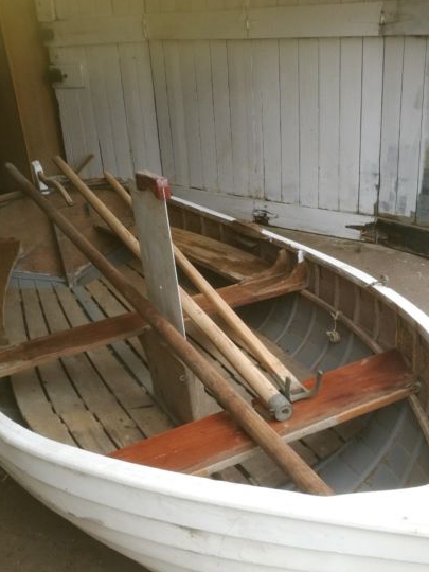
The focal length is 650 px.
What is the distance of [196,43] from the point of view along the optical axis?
5272 millimetres

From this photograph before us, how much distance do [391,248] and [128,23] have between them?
291 centimetres

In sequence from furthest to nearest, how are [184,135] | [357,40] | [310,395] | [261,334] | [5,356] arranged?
1. [184,135]
2. [357,40]
3. [261,334]
4. [5,356]
5. [310,395]

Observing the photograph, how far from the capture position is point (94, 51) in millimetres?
5883

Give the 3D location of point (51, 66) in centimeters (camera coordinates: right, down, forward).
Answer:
(-150, -201, 611)

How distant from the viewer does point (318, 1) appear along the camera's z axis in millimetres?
4472

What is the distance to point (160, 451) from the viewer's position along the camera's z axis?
1938 millimetres

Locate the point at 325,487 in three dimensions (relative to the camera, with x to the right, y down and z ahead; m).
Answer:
(0.30, 0.54, 1.69)

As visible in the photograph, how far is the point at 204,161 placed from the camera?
18.5ft

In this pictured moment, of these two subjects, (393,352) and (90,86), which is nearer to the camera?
(393,352)

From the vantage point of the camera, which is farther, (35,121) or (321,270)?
(35,121)

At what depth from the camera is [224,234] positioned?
12.3ft

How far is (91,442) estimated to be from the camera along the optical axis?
2419mm

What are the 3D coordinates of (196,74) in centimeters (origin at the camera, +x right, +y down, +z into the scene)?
(-14, -171, 537)

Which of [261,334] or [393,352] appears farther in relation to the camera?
[261,334]

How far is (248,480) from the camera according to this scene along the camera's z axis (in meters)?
2.20

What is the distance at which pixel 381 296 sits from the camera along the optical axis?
95.1 inches

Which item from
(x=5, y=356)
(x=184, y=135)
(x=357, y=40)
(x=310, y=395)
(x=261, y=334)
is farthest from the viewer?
(x=184, y=135)

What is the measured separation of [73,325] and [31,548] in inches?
54.4

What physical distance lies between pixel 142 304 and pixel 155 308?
0.05 m

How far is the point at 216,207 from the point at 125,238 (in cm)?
256

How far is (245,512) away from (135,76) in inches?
195

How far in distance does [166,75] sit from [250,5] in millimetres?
1038
